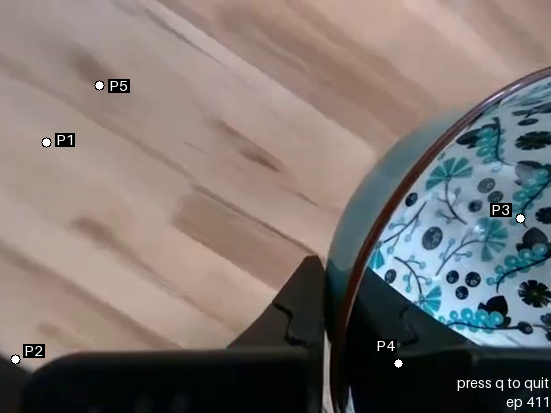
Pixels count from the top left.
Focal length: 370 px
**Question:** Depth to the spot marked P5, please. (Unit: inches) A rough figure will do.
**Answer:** ~11 inches

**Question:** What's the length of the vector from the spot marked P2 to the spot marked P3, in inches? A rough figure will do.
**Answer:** ~15 inches

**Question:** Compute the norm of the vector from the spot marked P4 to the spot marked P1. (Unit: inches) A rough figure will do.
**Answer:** ~12 inches

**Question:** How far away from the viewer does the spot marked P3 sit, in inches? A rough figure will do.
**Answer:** ~6 inches

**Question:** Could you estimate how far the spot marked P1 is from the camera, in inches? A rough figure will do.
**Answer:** ~12 inches

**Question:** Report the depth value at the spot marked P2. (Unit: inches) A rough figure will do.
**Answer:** ~13 inches

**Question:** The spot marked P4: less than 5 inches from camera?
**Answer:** yes

